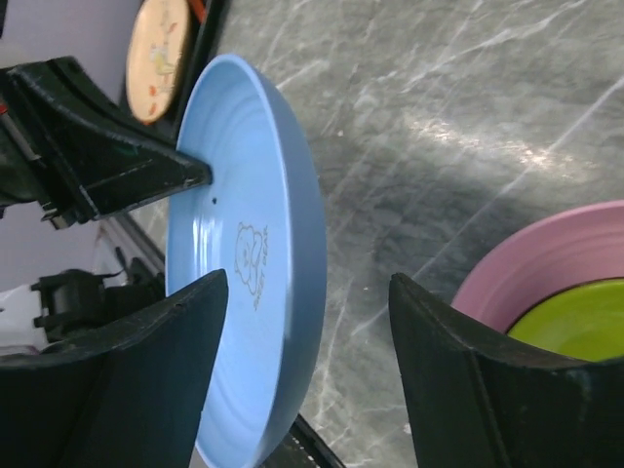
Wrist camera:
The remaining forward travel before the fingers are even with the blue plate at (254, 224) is 2.0 inches.
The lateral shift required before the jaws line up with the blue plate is 1.1 inches to the left.
